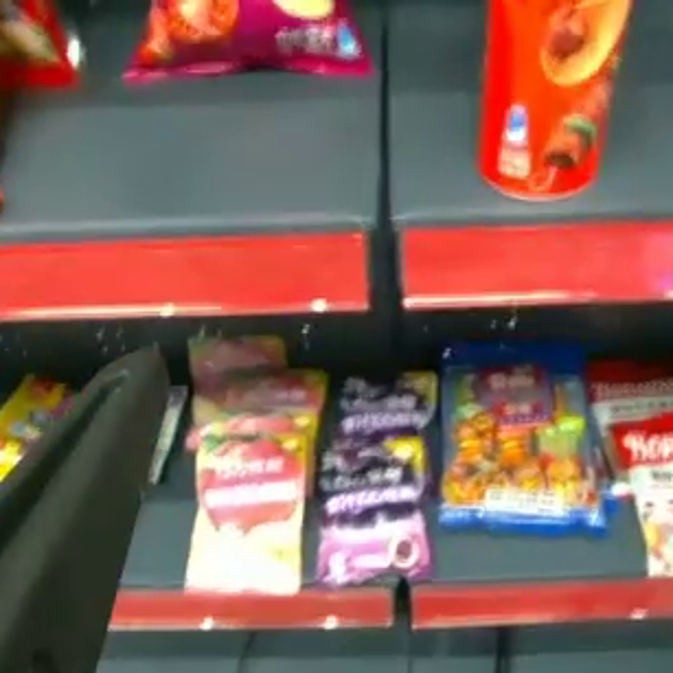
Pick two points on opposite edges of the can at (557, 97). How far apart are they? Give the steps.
Real size: about 6.2 cm
Edges: (482, 92), (609, 102)
Apparent size = sqrt((609 - 482)^2 + (102 - 92)^2) = 127 px
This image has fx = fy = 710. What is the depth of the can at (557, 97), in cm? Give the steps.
Depth = focal length * real size / apparent size = 710 * 6.2 / 127 = 34.7 cm
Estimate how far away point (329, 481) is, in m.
0.74
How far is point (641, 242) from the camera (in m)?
0.36
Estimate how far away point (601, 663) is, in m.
1.03
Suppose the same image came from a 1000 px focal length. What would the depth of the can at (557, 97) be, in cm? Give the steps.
Depth = focal length * real size / apparent size = 1000 * 6.2 / 127 = 48.8 cm
